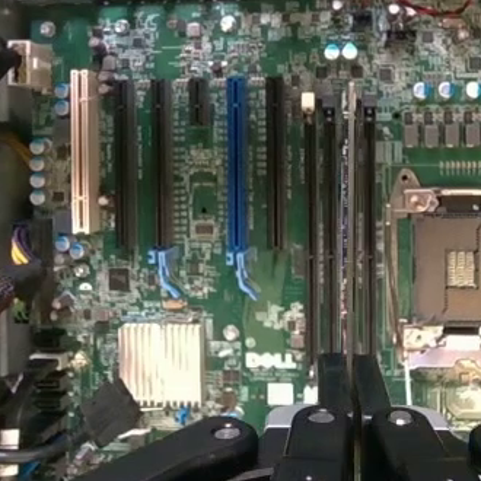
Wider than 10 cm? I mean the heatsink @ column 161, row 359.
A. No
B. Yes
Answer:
A
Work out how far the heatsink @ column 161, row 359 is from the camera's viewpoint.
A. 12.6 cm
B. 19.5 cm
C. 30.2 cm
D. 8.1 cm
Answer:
C
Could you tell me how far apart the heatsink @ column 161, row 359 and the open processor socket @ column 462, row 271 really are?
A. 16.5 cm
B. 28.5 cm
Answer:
A
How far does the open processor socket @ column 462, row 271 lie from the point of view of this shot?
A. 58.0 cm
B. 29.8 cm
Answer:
B
